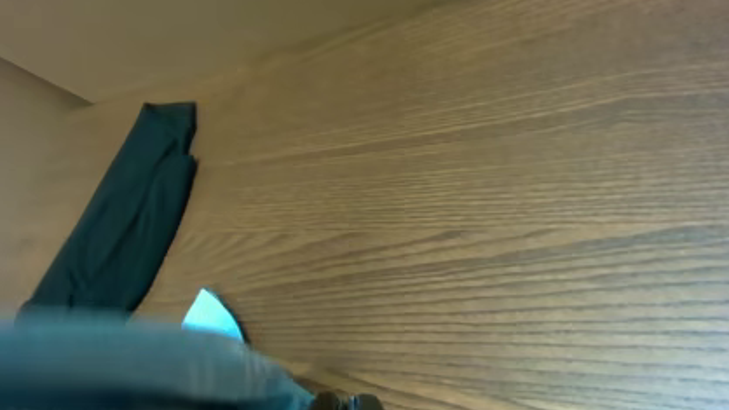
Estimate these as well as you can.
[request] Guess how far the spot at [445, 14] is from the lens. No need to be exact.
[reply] 566 mm.
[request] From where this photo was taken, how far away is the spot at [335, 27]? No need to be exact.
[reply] 644 mm.
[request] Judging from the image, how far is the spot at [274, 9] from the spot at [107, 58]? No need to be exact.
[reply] 319 mm.
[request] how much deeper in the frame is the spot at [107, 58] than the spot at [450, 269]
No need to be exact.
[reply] 369 mm.
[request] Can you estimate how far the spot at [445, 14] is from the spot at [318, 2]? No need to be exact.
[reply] 140 mm.
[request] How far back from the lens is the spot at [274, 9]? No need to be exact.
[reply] 635 mm.
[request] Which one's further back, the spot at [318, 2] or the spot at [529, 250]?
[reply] The spot at [318, 2].
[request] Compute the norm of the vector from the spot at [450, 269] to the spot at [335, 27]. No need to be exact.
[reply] 341 mm.
